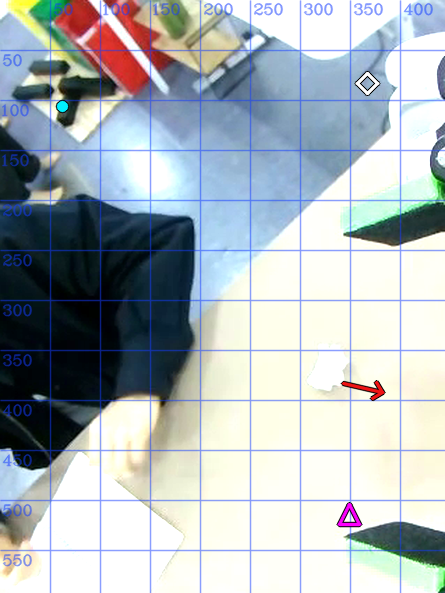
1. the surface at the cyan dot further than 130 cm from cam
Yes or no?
yes
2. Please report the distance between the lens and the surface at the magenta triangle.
approx. 56.8 cm
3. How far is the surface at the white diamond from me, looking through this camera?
approx. 179.9 cm
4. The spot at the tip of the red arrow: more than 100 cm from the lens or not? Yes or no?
no
